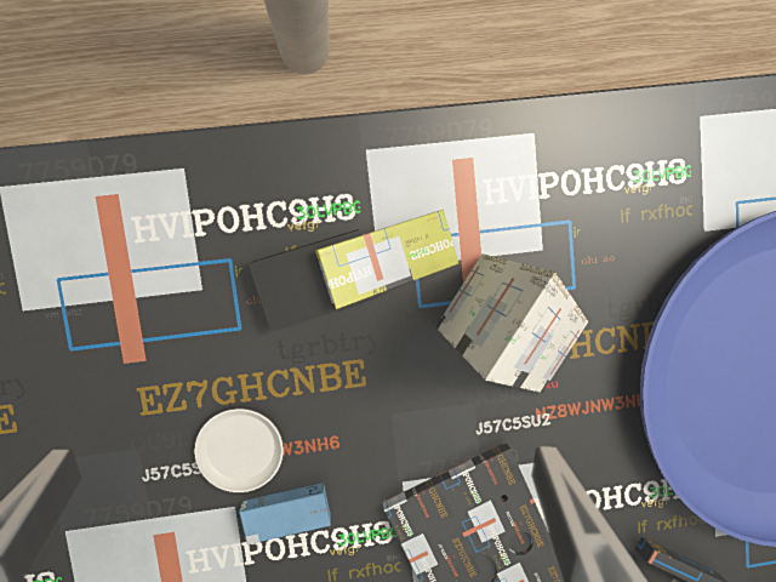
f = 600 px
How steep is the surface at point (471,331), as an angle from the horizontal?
90°
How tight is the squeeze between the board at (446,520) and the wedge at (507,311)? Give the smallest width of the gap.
48 millimetres
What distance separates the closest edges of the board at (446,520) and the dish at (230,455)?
86 millimetres
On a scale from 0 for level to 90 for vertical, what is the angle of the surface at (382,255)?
20°
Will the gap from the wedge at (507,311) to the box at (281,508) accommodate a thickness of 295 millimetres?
no
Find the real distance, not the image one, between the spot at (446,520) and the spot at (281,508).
126 millimetres
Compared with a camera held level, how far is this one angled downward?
81°
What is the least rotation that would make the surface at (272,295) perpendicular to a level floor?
90°
